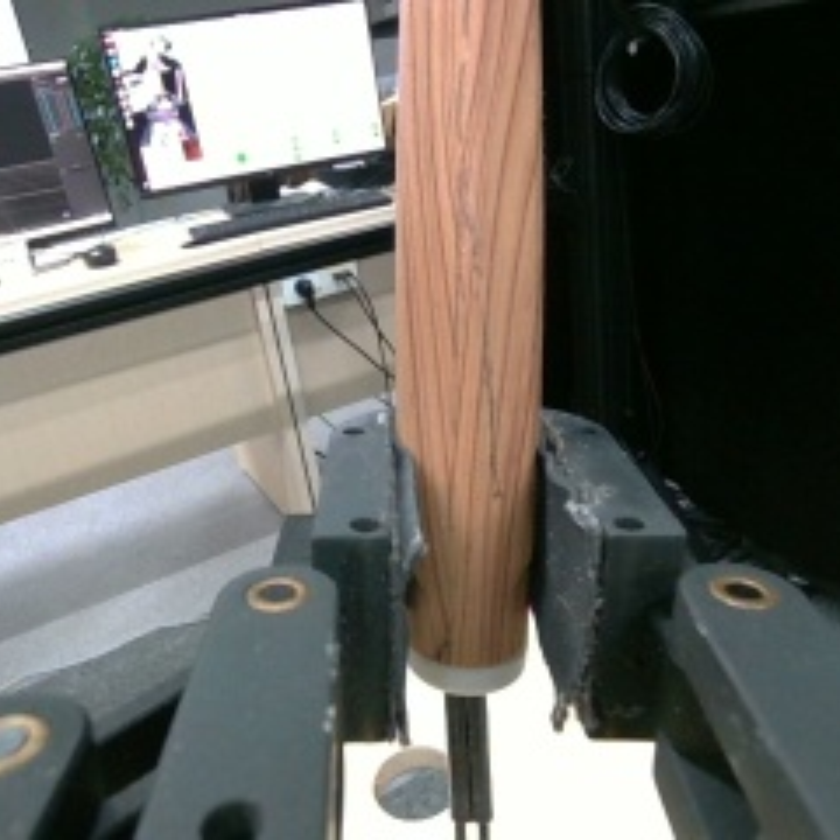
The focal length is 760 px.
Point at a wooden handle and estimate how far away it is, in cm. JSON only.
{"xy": [470, 40], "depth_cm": 8.6}
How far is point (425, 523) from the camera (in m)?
0.096
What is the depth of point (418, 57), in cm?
8.9
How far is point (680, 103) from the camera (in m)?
1.197
